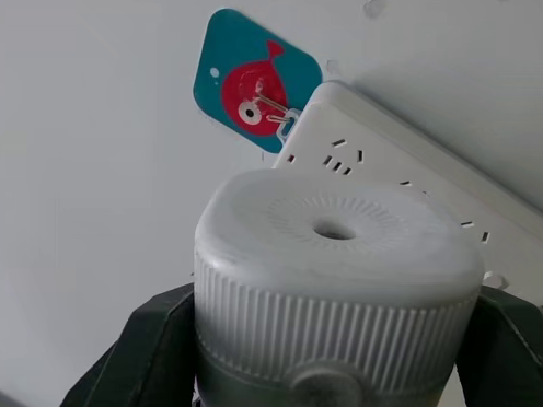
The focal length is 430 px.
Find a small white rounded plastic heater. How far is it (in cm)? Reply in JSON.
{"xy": [337, 283], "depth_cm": 6.7}
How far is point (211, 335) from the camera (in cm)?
7.7
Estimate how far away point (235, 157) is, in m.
0.273
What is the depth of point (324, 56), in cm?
21.8
